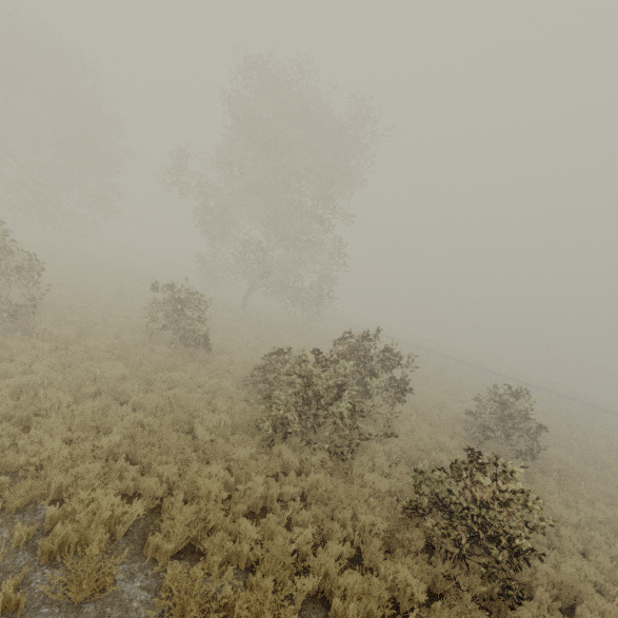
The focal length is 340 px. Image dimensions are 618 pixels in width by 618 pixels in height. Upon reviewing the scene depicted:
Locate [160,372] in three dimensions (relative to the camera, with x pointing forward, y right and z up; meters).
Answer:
(11.54, -4.97, -2.12)

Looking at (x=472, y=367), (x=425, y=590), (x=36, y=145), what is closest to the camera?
(x=425, y=590)

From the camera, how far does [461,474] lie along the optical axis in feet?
21.1

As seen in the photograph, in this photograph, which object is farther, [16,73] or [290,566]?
[16,73]

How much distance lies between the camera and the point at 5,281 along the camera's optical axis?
1215 cm

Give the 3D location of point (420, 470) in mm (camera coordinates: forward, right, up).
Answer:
(7033, 2352, -3378)

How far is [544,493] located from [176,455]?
37.6ft

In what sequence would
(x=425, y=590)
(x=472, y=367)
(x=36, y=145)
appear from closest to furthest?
(x=425, y=590) → (x=36, y=145) → (x=472, y=367)

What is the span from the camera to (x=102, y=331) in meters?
13.4

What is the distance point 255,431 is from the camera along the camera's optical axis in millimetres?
9163

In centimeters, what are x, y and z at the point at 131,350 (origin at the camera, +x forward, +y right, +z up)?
(1253, -646, -149)

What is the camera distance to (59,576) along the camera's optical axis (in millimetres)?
4071

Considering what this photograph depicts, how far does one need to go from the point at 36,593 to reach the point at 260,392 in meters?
8.12

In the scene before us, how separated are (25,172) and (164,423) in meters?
30.5

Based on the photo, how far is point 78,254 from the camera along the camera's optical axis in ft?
104

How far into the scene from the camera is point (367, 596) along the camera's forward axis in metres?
5.24

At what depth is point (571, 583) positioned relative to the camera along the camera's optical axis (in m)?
6.61

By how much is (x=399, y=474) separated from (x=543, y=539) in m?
3.76

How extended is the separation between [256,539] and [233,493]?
3.68ft

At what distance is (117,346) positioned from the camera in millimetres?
11961

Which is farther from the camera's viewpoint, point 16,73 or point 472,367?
point 472,367

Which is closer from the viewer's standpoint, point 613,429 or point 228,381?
point 228,381
